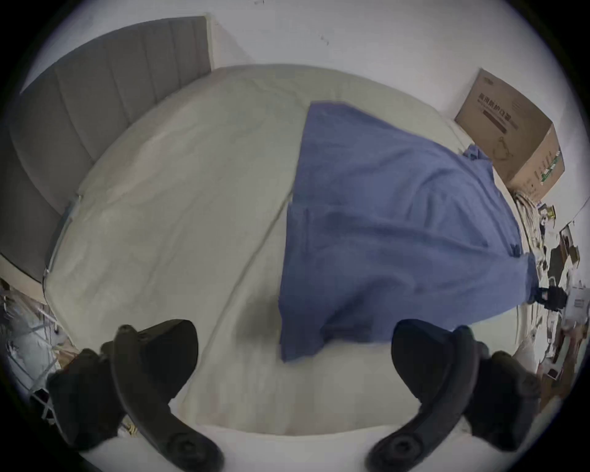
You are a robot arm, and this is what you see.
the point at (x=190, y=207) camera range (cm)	16.7
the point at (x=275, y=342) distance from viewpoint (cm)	12.4
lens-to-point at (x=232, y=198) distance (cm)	17.5
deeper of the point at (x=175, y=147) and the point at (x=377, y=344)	point at (x=175, y=147)
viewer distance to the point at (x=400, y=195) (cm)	19.7
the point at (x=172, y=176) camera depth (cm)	18.6
